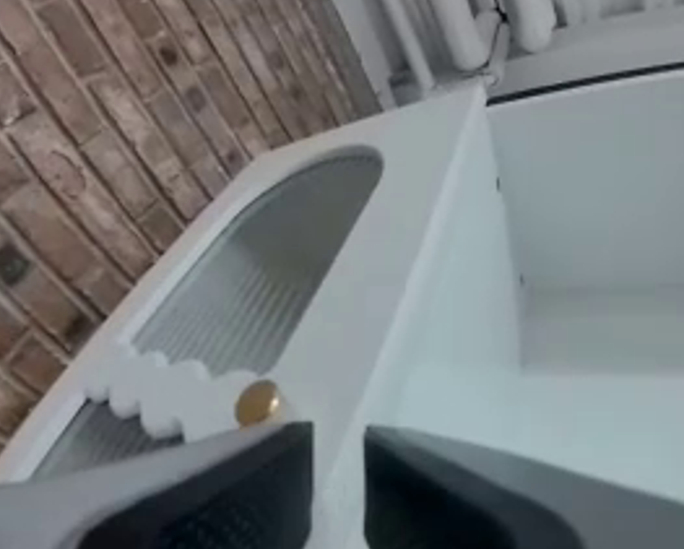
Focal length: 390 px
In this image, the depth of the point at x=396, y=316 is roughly 0.164 meters.
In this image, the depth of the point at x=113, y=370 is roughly 0.255 meters.
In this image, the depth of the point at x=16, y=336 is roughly 0.364 meters.
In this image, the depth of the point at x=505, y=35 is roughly 0.978 meters.
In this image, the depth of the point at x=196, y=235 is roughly 0.377 meters.
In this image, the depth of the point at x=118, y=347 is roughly 0.289 meters.
